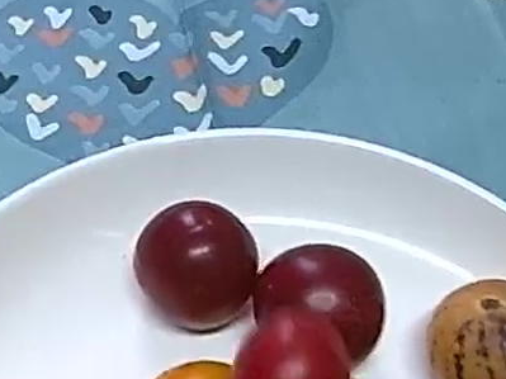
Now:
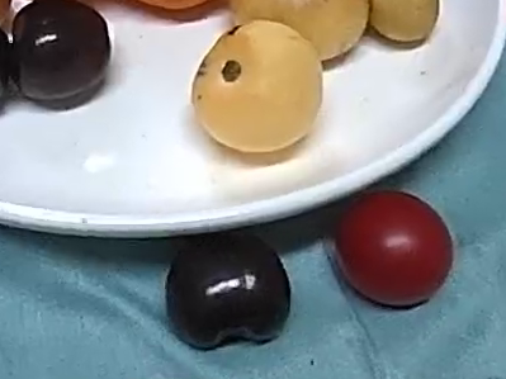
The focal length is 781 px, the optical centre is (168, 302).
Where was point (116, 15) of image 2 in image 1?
out of view
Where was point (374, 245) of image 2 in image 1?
out of view
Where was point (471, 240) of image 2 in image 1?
out of view
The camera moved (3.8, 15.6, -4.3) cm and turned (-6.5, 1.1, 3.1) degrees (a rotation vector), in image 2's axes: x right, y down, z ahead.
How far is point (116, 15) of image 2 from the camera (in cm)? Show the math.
Match in image 1: out of view, so can't triangulate
Depth by eye ≈ 25.9 cm
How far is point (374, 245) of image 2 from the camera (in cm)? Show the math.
Match in image 1: out of view, so can't triangulate
Depth by eye ≈ 20.3 cm
